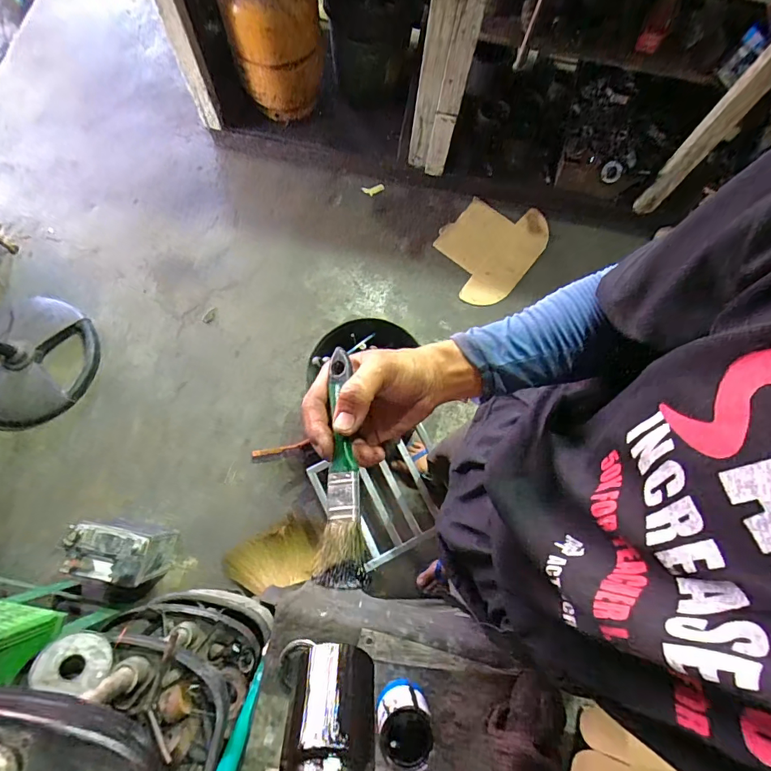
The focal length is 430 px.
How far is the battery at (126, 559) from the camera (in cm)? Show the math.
Edge pixels: (60, 545), (175, 557)
True span parallel to the image plane: about 31.6 cm
Span in the image = sqrt((175 - 60)^2 + (557 - 545)^2) = 116 px
Depth = focal length * true span / span in the image = 430 * 31.6 / 116 = 117.1 cm
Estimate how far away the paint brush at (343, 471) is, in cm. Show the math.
Edge pixels: (340, 347), (339, 588)
True span parallel to the image plane: about 18.1 cm
Span in the image = sqrt((340 - 339)^2 + (588 - 347)^2) = 241 px
Depth = focal length * true span / span in the image = 430 * 18.1 / 241 = 32.3 cm
